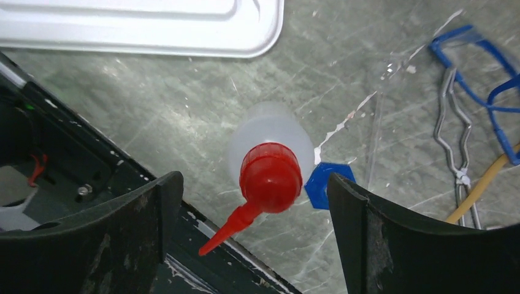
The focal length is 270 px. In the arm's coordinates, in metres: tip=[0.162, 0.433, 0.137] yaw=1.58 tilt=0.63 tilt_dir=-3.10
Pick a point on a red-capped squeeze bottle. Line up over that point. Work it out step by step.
Red-capped squeeze bottle: pixel (270, 148)
Spot straight below the gripper: (254, 179)
Gap right in the picture ≈ 0.008 m
Gap up in the picture ≈ 0.018 m
Picture right, in the arm's axes = (cos(yaw), sin(yaw)) = (cos(1.58), sin(1.58)) = (-0.009, 1.000)
Picture up, in the arm's axes = (-sin(yaw), cos(yaw)) = (-1.000, -0.009)
Move = gap right * picture right + gap up * picture up = 0.008 * (-0.009, 1.000) + 0.018 * (-1.000, -0.009) = (-0.018, 0.008) m
Goal = tip + move = (0.162, 0.433) + (-0.018, 0.008) = (0.144, 0.441) m
Distance to move = sqrt((-0.018)^2 + 0.008^2) = 0.01970 m
Already lined up (within 0.02 m)? 0.01970 < 0.02, so yes
